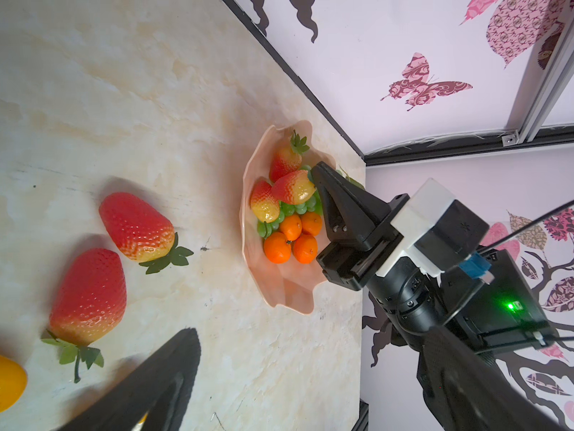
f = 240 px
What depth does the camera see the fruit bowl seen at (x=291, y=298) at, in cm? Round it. 34 cm
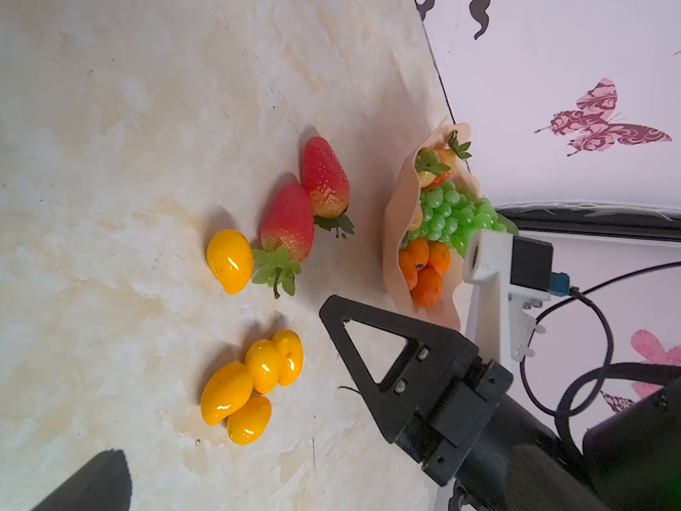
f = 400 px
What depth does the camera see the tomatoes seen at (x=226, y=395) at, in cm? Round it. 24 cm
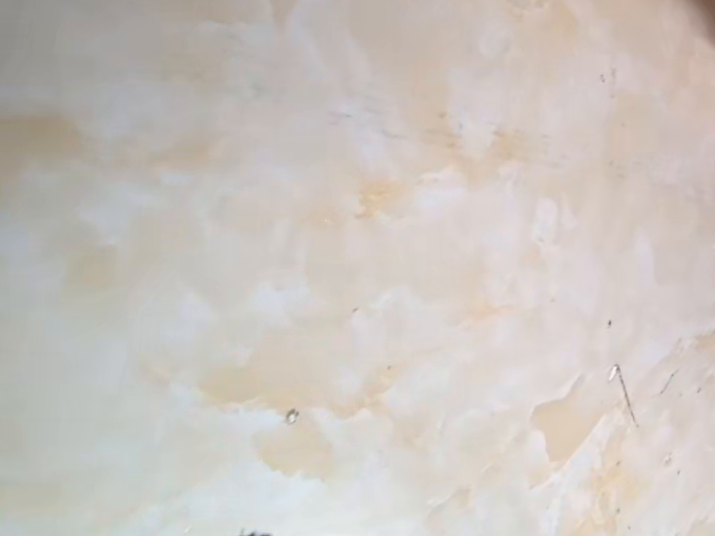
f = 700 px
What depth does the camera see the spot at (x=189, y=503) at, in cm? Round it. 21 cm
